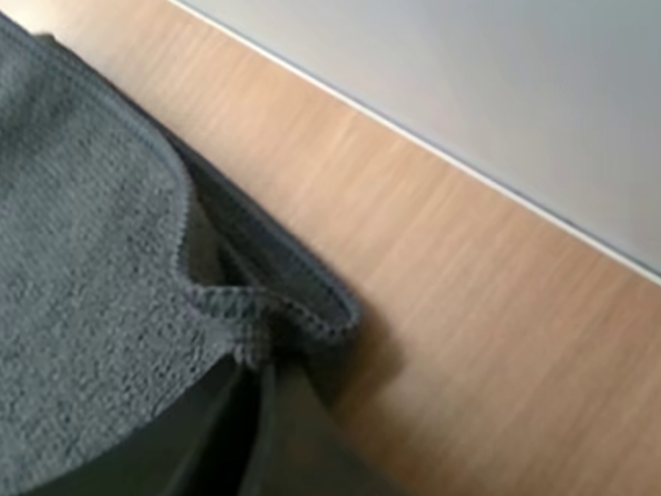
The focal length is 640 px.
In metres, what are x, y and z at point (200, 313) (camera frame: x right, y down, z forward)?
(-0.027, 0.014, 0.135)

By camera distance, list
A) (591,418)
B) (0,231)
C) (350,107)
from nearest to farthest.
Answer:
(591,418) < (350,107) < (0,231)

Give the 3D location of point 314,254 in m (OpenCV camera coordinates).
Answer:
(-0.003, 0.001, 0.139)

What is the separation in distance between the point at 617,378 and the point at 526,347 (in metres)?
0.016

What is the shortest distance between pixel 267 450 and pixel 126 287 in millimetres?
81

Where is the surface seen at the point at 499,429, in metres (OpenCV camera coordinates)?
(0.029, 0.031, 0.109)

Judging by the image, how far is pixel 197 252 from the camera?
5.37 inches

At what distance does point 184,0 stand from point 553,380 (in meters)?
0.156

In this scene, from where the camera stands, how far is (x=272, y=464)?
0.244 feet

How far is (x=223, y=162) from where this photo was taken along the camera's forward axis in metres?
0.163

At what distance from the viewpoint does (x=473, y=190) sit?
12.7cm

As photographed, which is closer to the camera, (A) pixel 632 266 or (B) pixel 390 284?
(A) pixel 632 266

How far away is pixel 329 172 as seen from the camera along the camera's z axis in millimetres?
146

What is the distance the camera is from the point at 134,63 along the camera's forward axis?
0.199 meters

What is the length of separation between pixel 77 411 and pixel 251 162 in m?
0.070

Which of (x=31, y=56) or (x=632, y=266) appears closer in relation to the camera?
(x=632, y=266)

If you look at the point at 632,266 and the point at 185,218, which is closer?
the point at 632,266

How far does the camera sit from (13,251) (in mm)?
166

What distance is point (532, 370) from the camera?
4.33 inches

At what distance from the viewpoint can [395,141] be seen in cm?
14.0

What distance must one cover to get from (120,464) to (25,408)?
0.291 feet

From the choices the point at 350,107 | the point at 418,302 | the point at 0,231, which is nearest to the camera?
the point at 418,302
